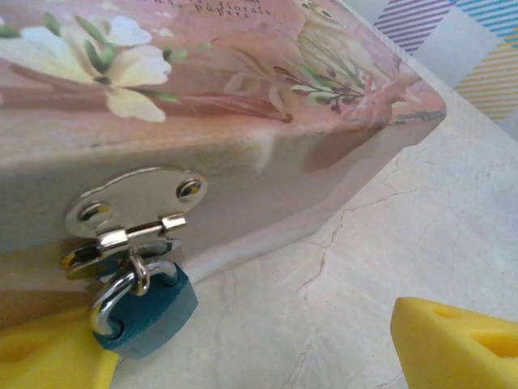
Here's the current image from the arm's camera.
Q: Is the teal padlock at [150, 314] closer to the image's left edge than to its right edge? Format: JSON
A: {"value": "yes"}
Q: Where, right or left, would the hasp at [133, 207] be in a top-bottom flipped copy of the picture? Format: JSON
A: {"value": "left"}
